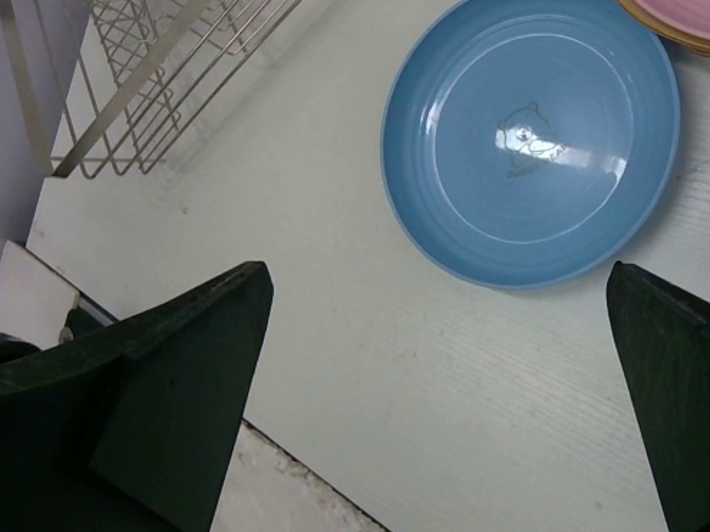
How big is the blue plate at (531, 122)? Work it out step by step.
Actual size ≈ 19.2 cm
Opposite edges: (423, 250), (633, 19)
Size in pixels = √((633 − 423)² + (250 − 19)²) = 312 px
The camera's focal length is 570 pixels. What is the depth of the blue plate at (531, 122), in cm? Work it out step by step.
Depth = focal length × actual size ÷ size in pixels = 570 × 19.2 ÷ 312 = 35.1 cm
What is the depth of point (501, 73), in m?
0.380
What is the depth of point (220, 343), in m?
0.117
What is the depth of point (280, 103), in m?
0.494
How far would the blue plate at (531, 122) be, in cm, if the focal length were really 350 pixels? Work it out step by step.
Depth = focal length × actual size ÷ size in pixels = 350 × 19.2 ÷ 312 = 21.5 cm
